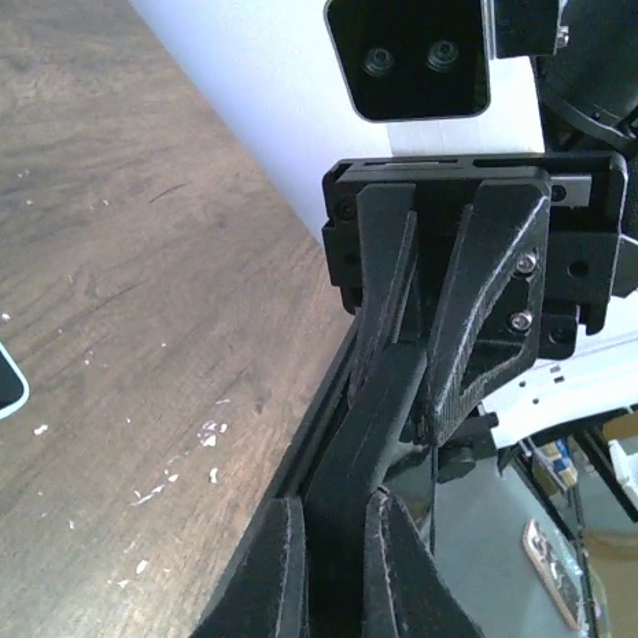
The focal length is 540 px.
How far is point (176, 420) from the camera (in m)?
0.408
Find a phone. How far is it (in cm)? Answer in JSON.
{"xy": [549, 565], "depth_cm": 78.4}
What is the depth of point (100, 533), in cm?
32.4
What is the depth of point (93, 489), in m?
0.333
